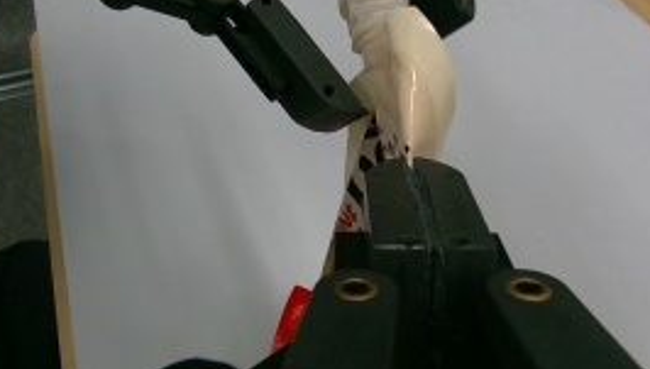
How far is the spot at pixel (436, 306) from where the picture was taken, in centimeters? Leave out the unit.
7.9
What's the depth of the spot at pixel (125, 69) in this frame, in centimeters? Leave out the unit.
40.2
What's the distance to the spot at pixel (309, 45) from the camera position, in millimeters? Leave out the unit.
139
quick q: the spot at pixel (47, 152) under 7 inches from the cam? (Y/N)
N.
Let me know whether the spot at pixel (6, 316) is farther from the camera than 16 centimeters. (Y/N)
Y.
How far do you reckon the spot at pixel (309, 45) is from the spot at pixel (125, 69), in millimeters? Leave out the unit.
304
